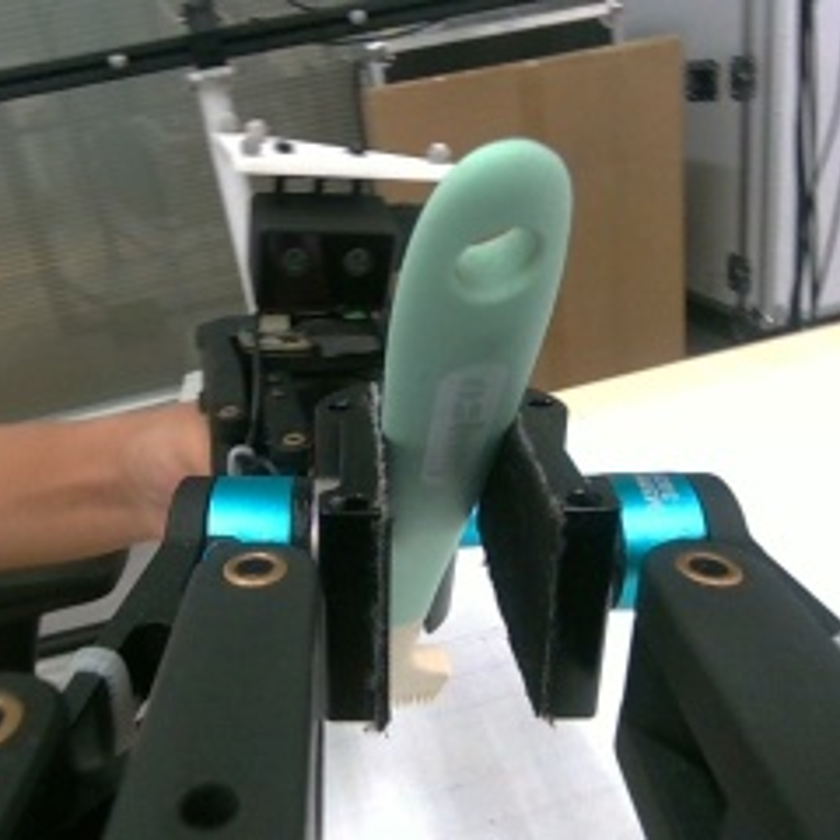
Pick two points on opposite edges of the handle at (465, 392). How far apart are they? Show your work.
True span ≈ 1.7 cm
Opposite edges: (385, 372), (517, 405)
Apparent span = √((517 - 385)² + (405 - 372)²) = 136 px
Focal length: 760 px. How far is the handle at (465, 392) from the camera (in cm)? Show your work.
Distance from the camera = focal length × true span / apparent span = 760 × 1.7 / 136 = 9.5 cm
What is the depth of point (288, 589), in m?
0.064
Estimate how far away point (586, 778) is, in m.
0.294
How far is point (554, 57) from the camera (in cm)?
179.1
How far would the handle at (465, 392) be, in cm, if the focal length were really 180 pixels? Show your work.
Distance from the camera = focal length × true span / apparent span = 180 × 1.7 / 136 = 2.2 cm
